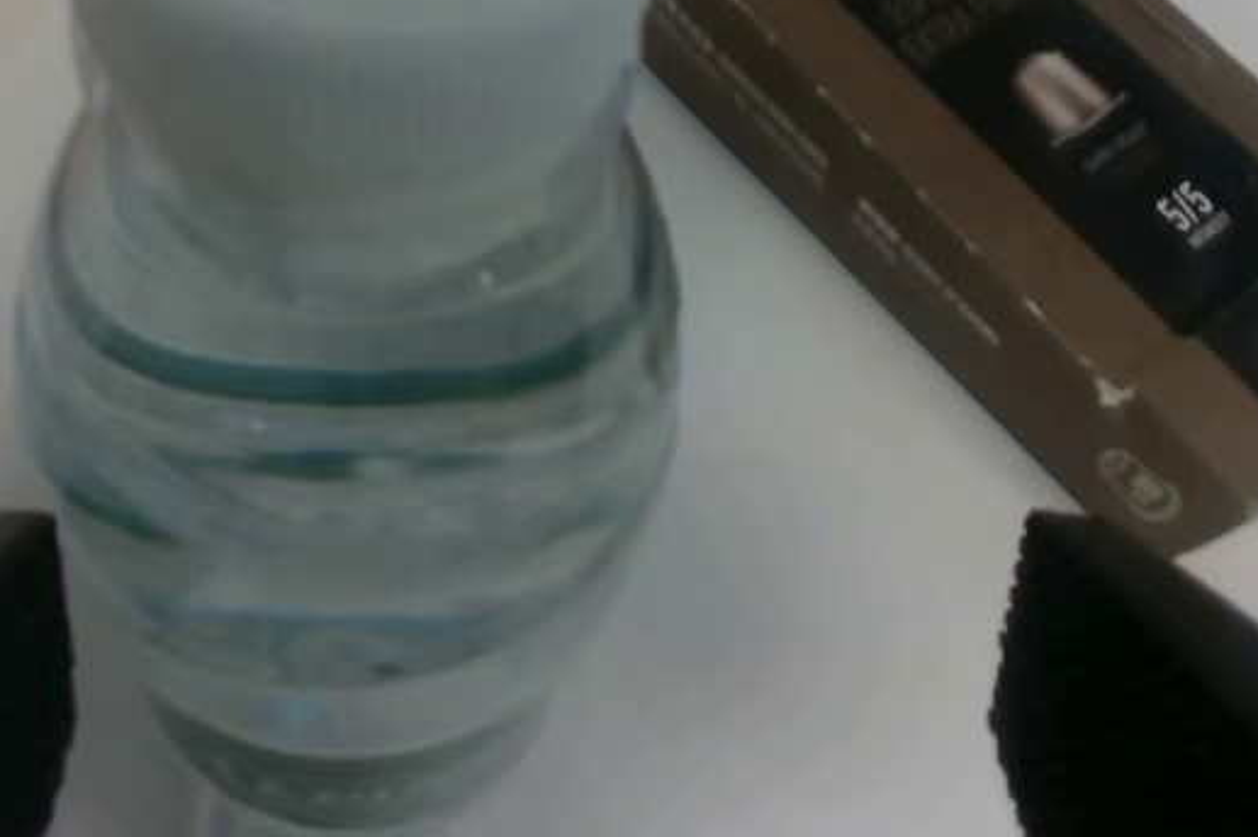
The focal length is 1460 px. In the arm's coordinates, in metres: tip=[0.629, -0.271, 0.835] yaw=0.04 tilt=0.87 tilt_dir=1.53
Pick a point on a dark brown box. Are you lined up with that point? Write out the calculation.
Dark brown box: at (1130, 409)
Going straight down, the gripper lands at: (525, 692)
Gap right in the image ≈ 0.100 m
Gap up in the image ≈ 0.054 m
Image right, in the arm's axes = (cos(yaw), sin(yaw)) = (cos(0.04), sin(0.04)) = (0.999, 0.040)
Image up, in the arm's axes = (-sin(yaw), cos(yaw)) = (-0.040, 0.999)
Move = gap right · image right + gap up · image up = 0.100 · (0.999, 0.040) + 0.054 · (-0.040, 0.999) = (0.098, 0.058) m
Target = tip + move = (0.629, -0.271) + (0.098, 0.058) = (0.727, -0.213) m
Distance to move = √(0.098² + 0.058²) = 0.114 m
Lined up (within 0.02 m)? 0.114 ≥ 0.02, so no
